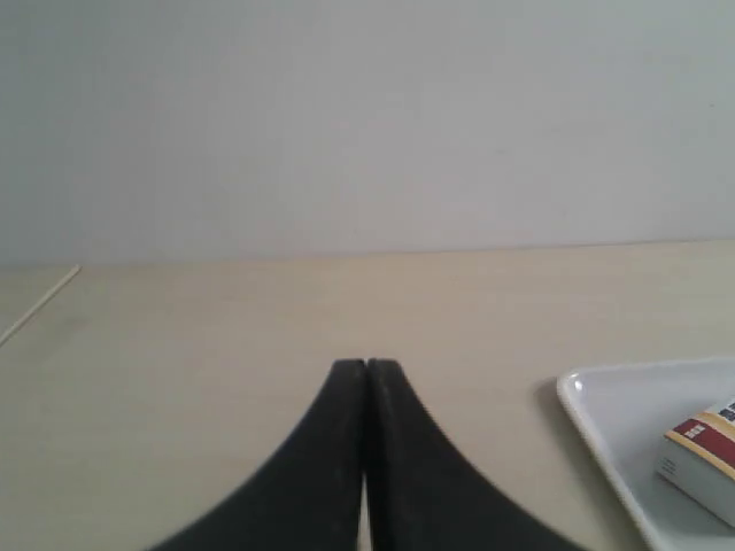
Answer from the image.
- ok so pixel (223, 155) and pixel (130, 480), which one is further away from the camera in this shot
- pixel (223, 155)
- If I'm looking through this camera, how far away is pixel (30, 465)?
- about 15.4 inches
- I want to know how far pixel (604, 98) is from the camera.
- about 23.5 inches
